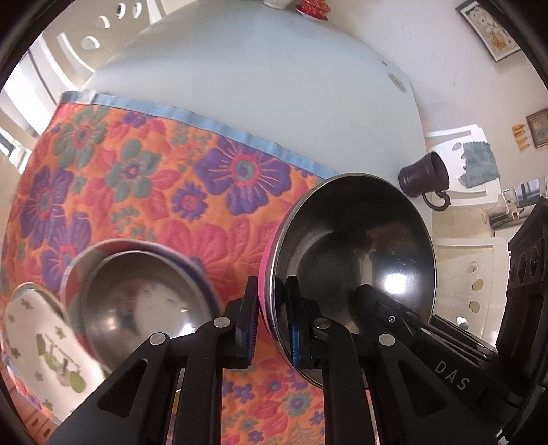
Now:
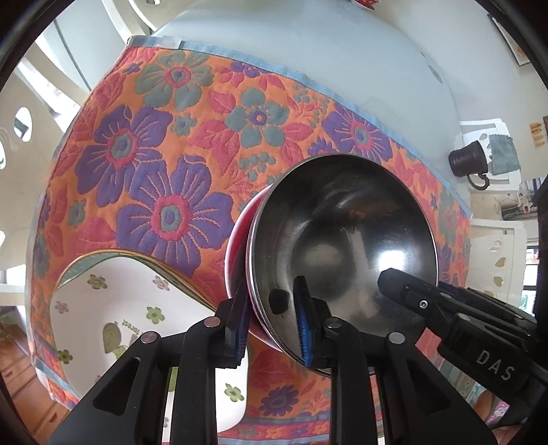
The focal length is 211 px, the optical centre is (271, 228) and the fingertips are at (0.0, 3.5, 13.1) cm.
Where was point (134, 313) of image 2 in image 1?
[49, 329]
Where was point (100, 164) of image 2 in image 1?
[33, 216]
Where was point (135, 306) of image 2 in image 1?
[49, 325]
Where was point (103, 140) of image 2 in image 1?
[34, 196]
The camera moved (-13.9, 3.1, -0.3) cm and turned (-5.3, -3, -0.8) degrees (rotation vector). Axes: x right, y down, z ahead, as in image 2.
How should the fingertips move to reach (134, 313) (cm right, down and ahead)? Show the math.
In image 1: (49, 329)
Lens distortion: too large to triangulate
Depth ≈ 14.0 cm
Right of the camera ≈ -11.7 cm
Down from the camera ≈ 7.2 cm
Offset = (right, down, depth) - fingertips = (-11.7, 7.2, 14.0) - (0.0, 3.5, 13.1) = (-11.7, 3.7, 0.9) cm
Would closing now pinch that exact spot? no
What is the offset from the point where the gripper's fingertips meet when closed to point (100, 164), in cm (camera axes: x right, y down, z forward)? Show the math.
In image 1: (33, 216)
Lens distortion: too large to triangulate
Depth ≈ 15.3 cm
Right of the camera ≈ -17.4 cm
Down from the camera ≈ -6.5 cm
Offset = (right, down, depth) - fingertips = (-17.4, -6.5, 15.3) - (0.0, 3.5, 13.1) = (-17.4, -10.0, 2.2) cm
Would closing now pinch that exact spot? no
